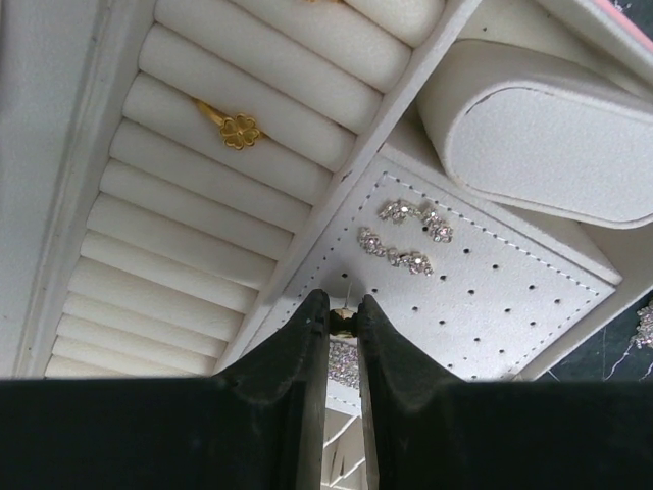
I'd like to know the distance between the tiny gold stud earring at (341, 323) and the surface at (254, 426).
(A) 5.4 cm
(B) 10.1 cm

(B)

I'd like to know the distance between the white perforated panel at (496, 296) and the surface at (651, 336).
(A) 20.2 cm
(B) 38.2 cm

(A)

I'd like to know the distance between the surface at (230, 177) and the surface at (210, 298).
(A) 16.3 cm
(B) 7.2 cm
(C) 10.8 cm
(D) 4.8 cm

(D)

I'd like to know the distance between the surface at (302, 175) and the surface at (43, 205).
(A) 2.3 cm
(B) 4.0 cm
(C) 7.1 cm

(C)

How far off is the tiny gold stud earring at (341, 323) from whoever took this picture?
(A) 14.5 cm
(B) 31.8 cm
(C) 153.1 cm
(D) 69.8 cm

(A)

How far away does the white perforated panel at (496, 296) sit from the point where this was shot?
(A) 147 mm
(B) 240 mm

(A)

